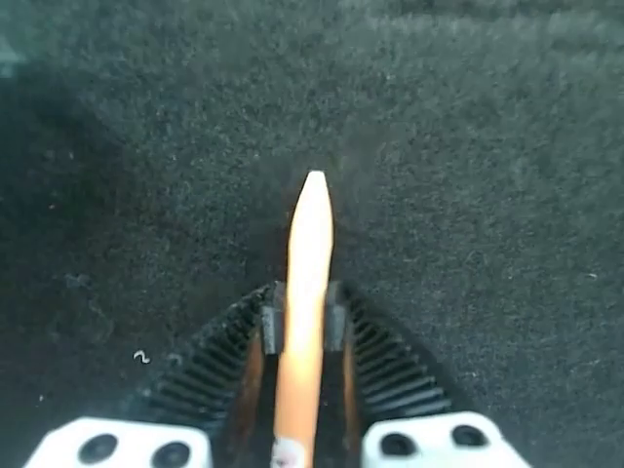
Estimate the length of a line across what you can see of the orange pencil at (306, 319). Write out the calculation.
Actual size ≈ 1.2 cm
Edges: (284, 318), (324, 321)
Apparent size = sqrt((324 - 284)^2 + (321 - 318)^2) = 40 px
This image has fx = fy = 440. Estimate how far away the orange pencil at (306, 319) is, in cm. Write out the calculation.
Distance = focal length * actual size / apparent size = 440 * 1.2 / 40 = 13.2 cm
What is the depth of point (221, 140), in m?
0.133
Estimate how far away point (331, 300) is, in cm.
12.6
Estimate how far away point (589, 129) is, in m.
0.132
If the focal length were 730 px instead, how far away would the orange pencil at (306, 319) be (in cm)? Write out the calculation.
Distance = focal length * actual size / apparent size = 730 * 1.2 / 40 = 21.9 cm
